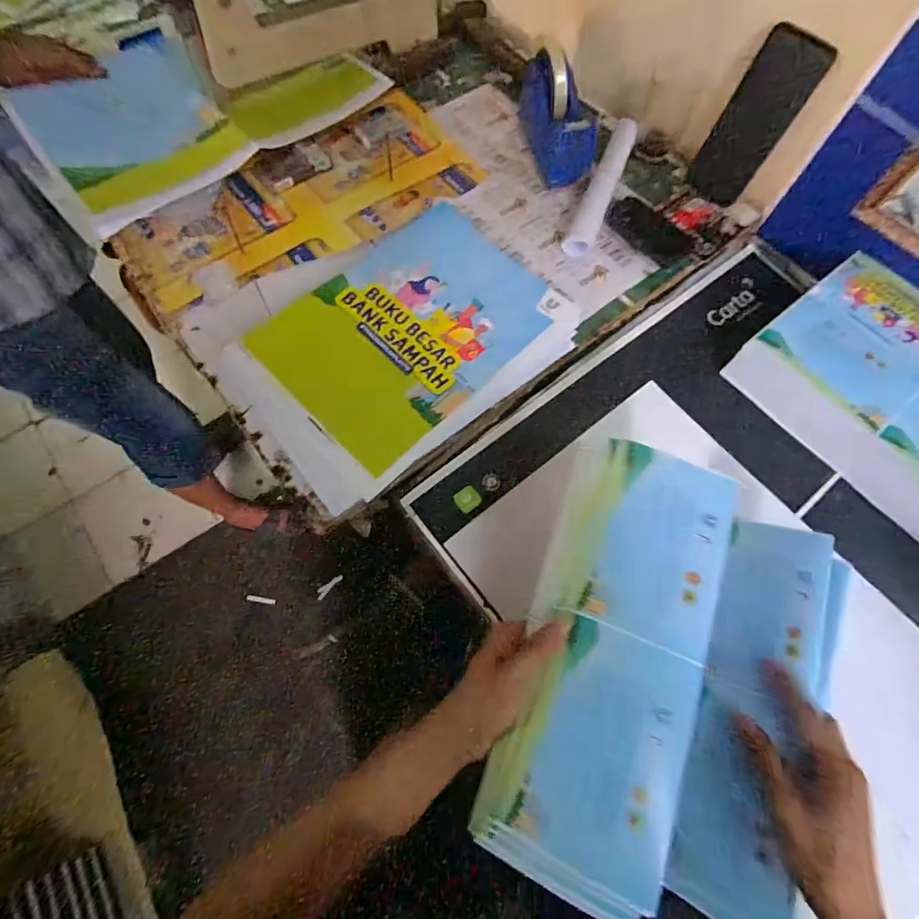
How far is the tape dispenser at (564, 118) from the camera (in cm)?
61.7
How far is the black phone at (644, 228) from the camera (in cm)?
59.8
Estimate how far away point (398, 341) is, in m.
0.510
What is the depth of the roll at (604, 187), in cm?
60.2
